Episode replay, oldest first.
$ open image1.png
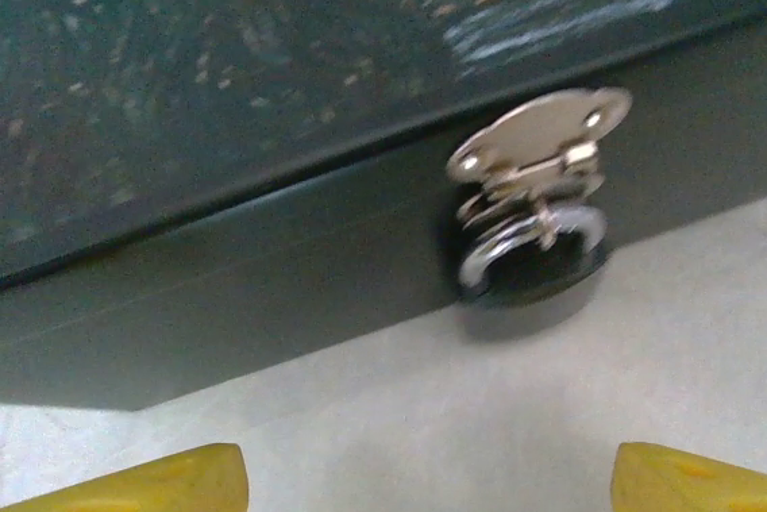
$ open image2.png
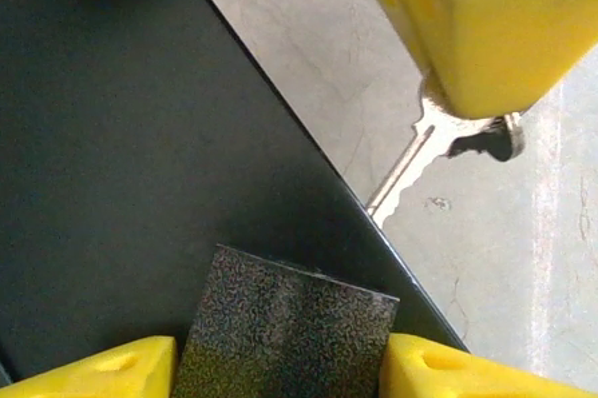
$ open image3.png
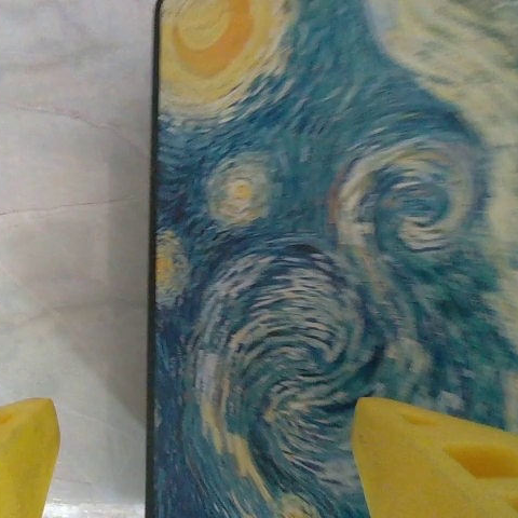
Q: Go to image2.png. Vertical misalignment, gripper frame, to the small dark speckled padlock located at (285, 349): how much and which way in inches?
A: up 0.4 inches
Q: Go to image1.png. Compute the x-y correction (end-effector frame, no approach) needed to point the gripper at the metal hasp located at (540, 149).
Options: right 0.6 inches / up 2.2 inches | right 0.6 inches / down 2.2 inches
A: right 0.6 inches / up 2.2 inches
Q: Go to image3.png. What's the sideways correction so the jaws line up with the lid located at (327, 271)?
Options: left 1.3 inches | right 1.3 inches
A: right 1.3 inches
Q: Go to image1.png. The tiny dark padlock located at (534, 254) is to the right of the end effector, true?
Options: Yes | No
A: Yes
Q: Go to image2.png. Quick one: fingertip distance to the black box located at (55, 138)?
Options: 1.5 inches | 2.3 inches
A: 2.3 inches
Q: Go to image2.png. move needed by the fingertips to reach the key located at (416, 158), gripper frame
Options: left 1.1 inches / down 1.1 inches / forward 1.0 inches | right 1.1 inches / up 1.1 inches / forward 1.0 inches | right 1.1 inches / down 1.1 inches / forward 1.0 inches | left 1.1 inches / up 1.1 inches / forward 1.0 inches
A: right 1.1 inches / up 1.1 inches / forward 1.0 inches
